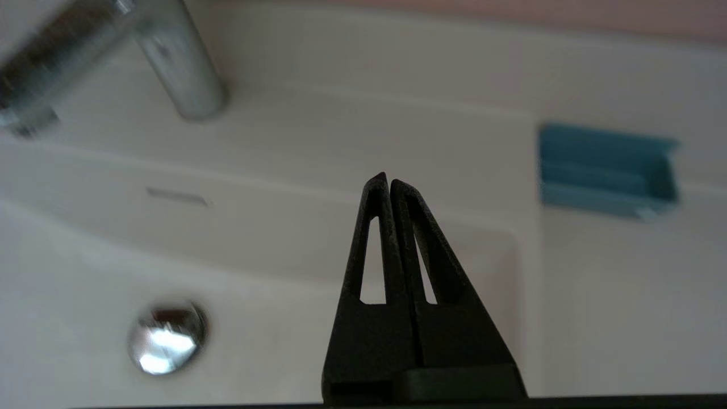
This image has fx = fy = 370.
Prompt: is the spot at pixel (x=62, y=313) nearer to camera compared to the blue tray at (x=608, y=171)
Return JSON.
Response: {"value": false}

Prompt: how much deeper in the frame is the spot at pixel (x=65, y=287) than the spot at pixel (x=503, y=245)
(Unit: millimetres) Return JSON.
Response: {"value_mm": 124}

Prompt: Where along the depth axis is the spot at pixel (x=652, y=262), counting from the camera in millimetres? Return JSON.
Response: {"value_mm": 305}

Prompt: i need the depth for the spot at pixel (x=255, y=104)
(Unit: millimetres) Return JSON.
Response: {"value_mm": 341}

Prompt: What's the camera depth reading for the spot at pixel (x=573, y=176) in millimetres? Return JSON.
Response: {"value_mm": 322}

